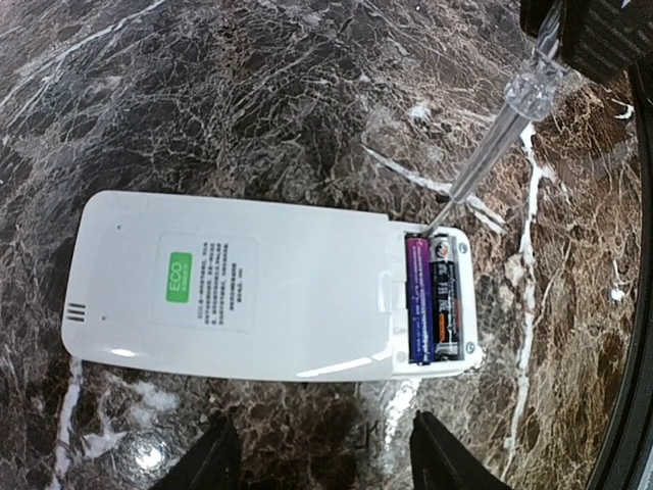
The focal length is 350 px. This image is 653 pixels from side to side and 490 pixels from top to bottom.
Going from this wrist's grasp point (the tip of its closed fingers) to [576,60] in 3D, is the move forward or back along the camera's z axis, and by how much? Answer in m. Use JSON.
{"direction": "back", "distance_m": 0.042}

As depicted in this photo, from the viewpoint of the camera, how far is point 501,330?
12.6 cm

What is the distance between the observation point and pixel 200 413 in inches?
4.03

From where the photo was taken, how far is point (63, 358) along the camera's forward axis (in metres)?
0.10

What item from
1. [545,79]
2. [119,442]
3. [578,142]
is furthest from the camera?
[578,142]

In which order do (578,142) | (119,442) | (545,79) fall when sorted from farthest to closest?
1. (578,142)
2. (119,442)
3. (545,79)

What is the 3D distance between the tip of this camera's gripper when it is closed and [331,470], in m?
0.02

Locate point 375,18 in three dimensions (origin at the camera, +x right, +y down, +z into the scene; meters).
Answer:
(0.034, -0.132, 0.173)

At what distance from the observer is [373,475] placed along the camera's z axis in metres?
0.10

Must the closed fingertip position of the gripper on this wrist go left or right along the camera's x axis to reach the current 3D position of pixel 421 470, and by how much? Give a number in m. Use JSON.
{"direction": "right", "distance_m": 0.026}

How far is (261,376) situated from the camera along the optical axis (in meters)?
0.09

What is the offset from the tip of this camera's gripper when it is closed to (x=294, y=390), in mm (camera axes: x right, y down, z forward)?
(-10, -6, 17)

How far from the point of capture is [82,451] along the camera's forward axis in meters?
0.09

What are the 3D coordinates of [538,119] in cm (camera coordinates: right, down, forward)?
(5.5, -3.1, 7.1)

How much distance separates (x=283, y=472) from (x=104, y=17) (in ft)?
0.80

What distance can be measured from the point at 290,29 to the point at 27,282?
172mm

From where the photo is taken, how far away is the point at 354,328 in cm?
10.3

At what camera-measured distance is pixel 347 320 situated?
0.10 m

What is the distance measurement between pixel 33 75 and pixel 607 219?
1.106 ft

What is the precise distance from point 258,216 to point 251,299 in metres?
0.03

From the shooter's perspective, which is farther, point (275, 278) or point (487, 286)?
point (487, 286)

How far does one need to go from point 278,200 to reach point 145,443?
0.328 ft

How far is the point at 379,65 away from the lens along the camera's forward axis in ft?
0.52

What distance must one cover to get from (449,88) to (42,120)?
0.21 metres

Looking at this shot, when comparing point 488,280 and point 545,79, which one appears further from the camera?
point 488,280

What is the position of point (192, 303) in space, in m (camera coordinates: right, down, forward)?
(-0.036, 0.017, 0.096)

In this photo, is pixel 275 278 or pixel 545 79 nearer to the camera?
pixel 545 79
